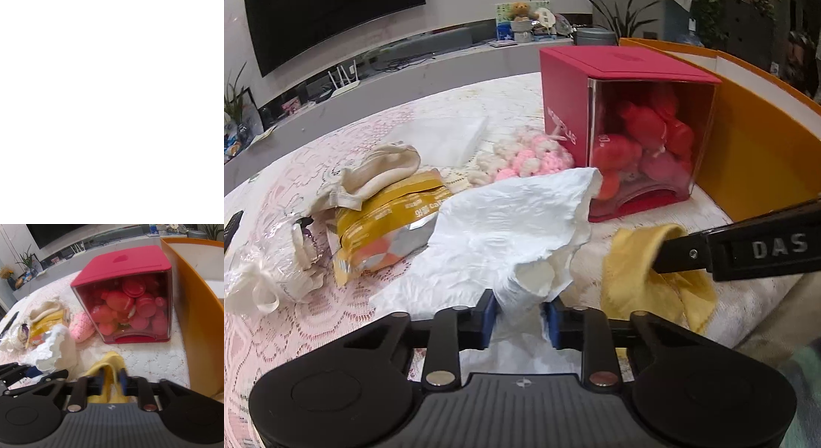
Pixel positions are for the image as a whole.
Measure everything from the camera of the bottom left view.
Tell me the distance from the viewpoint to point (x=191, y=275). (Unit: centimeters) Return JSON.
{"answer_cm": 9.8}

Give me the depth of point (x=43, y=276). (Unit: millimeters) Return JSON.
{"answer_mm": 1632}

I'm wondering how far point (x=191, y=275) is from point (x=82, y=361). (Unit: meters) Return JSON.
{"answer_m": 0.195}

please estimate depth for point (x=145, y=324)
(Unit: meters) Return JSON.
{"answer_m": 0.169}

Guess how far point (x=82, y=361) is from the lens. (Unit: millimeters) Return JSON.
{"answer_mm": 209}

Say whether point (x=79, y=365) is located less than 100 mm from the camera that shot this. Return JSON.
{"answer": false}

